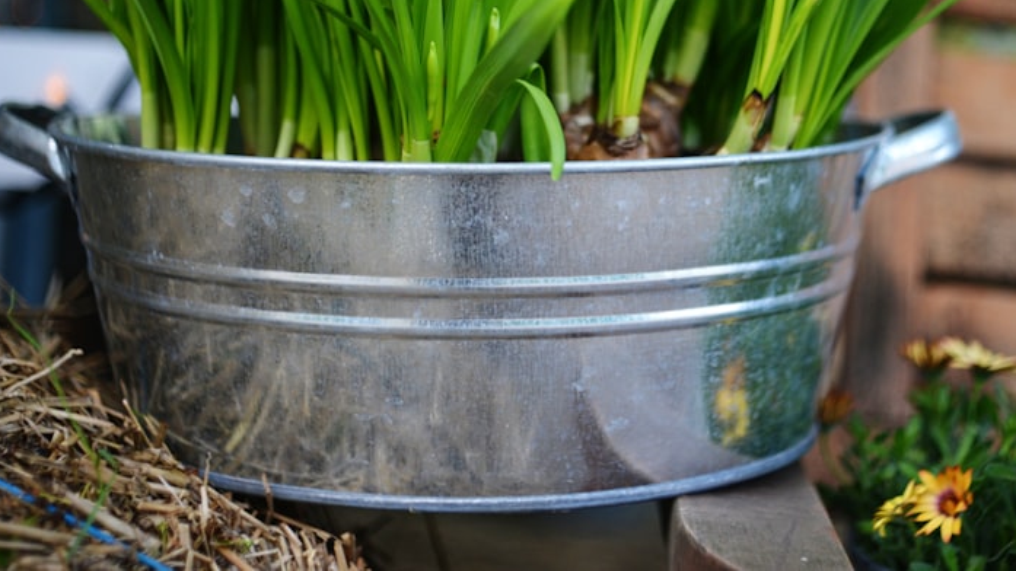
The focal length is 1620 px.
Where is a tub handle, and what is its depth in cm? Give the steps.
Position in the image: (914, 146)
Endpoints: (868, 175), (956, 121)
Size in the image = √((956 - 868)² + (175 - 121)²) = 103 px
Real size ≈ 5.6 cm
Depth = focal length · real size / size in the image = 1620 · 5.6 / 103 = 88.1 cm
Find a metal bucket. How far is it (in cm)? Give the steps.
Position in the image: (468, 309)
Endpoints: (104, 302), (840, 316)
Size in the image = √((840 - 104)² + (316 - 302)²) = 736 px
Real size ≈ 32.6 cm
Depth = focal length · real size / size in the image = 1620 · 32.6 / 736 = 71.8 cm
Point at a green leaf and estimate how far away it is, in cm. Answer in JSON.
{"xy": [502, 72], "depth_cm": 66.4}
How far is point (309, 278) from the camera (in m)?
0.701
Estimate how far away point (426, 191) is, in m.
0.687
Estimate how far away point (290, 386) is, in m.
0.716
